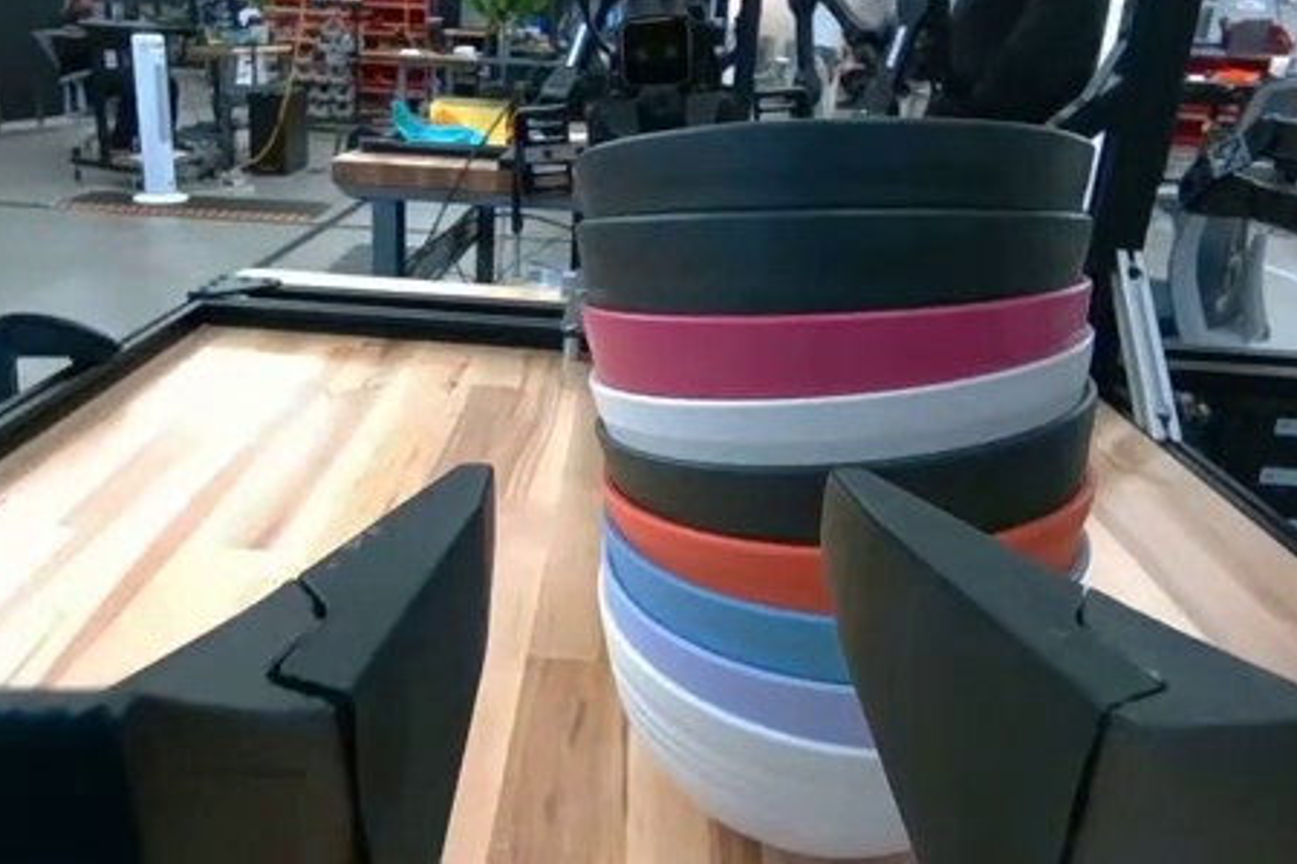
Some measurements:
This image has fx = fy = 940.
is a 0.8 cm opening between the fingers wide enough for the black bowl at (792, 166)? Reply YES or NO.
NO.
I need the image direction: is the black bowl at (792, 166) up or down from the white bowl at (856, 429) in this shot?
Up.
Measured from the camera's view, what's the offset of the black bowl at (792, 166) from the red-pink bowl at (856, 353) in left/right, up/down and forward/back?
Left by 1.5 cm / up by 4.3 cm / forward by 0.0 cm.
